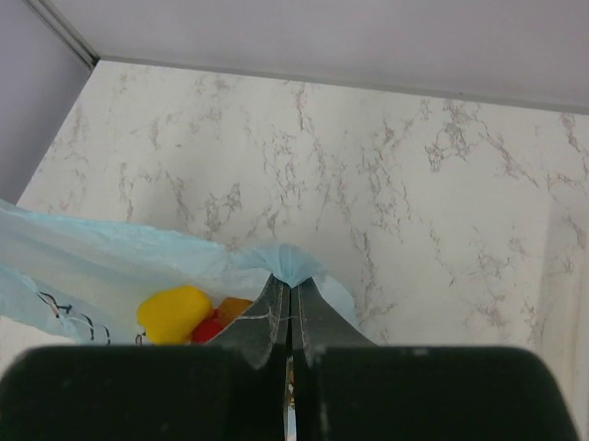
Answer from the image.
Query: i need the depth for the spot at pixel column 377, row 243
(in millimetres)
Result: roughly 565 mm
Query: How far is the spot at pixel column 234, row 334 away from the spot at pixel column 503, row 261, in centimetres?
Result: roughly 53 cm
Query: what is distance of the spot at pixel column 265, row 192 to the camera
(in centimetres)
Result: roughly 64 cm
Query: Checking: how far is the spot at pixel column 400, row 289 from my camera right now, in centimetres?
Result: roughly 53 cm
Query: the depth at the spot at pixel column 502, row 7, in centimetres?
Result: roughly 48 cm
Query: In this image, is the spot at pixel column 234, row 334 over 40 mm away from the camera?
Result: yes
